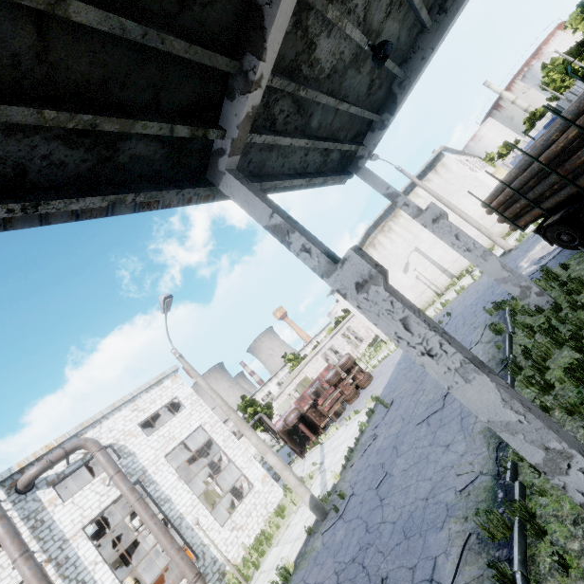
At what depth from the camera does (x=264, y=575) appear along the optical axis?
11986 mm

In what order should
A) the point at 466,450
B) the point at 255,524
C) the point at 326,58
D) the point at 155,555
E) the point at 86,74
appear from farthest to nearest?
the point at 155,555, the point at 255,524, the point at 466,450, the point at 326,58, the point at 86,74

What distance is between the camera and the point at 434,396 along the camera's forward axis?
11411mm

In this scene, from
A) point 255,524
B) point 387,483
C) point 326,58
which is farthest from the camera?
point 255,524

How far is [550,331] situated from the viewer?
7.39 meters

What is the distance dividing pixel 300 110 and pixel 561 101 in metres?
93.0

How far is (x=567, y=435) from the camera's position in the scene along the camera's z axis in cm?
414

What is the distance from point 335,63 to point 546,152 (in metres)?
6.65

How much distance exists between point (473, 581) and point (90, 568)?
1689cm

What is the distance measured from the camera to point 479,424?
775 cm

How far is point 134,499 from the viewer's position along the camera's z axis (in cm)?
1506

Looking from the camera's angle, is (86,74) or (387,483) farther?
(387,483)

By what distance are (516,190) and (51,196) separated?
12.6m

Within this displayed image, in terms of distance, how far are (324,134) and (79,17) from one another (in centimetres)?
649

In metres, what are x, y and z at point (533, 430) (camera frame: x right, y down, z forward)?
(3.35, 1.92, 4.16)

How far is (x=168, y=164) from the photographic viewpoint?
16.7 feet

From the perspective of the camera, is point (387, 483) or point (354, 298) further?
point (387, 483)

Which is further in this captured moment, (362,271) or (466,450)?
(466,450)

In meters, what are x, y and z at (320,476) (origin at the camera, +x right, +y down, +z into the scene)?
(1.52, 9.61, 15.78)

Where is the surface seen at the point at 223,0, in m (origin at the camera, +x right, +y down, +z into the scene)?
(-0.93, -3.95, 4.13)

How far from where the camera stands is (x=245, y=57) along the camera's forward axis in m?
4.62

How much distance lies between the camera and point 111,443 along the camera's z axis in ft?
56.6

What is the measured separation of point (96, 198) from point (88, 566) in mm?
17887
